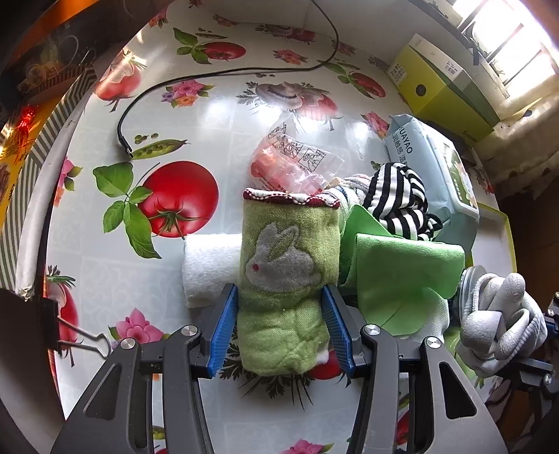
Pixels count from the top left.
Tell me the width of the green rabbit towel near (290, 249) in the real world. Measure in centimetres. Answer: Probably around 4.5 cm.
